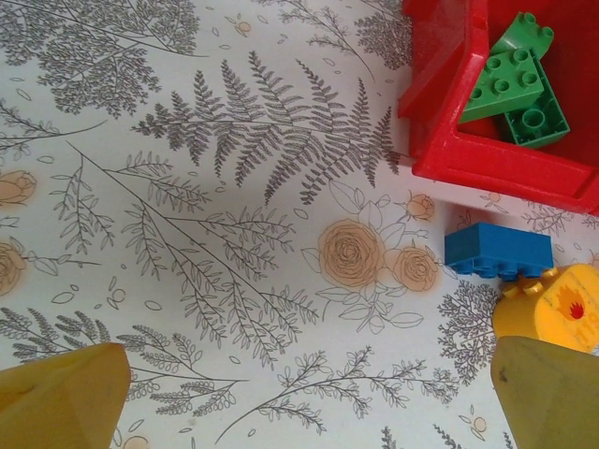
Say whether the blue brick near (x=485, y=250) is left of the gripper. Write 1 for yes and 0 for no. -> 0
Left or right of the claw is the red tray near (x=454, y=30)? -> The red tray near (x=454, y=30)? right.
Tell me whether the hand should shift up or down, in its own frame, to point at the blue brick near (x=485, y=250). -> It's down in the gripper's frame.
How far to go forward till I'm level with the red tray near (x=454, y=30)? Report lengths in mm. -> 152 mm.
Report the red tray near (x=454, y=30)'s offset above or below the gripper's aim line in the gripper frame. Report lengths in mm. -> The gripper should go 81 mm up.
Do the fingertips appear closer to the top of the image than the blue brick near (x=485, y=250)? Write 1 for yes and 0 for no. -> 0.
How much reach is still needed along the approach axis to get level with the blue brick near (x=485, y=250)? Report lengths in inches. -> The blue brick near (x=485, y=250) is 3.9 in ahead.
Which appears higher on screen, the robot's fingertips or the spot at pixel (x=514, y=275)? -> The spot at pixel (x=514, y=275) is higher in the photo.
